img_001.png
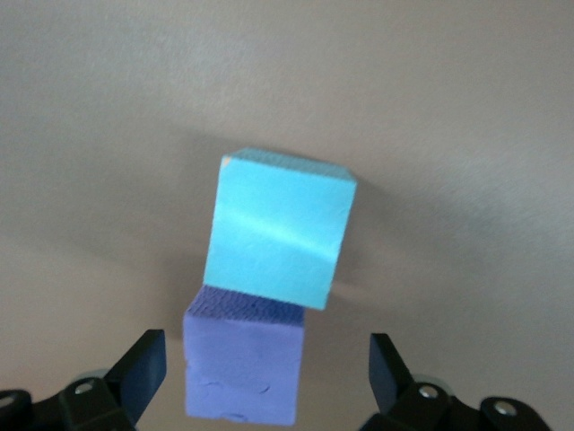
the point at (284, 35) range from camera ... 189 mm.
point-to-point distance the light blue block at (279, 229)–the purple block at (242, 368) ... 76 mm.
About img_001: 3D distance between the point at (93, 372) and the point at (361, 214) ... 215 mm.
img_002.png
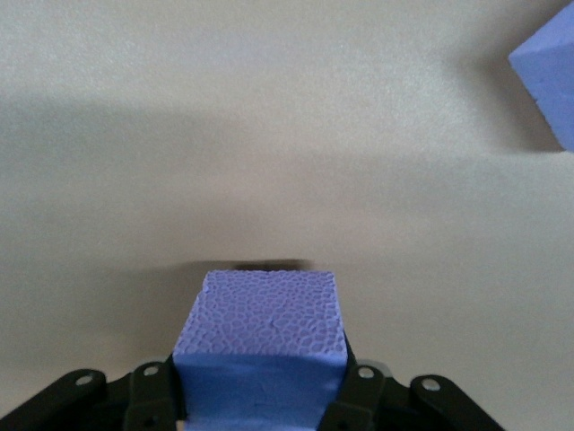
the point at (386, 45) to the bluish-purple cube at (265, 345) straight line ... 138 mm.
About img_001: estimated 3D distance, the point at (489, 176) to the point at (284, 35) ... 142 mm.
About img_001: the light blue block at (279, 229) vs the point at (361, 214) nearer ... The light blue block at (279, 229).
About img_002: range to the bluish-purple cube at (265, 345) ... 118 mm.
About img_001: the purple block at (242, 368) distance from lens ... 175 mm.
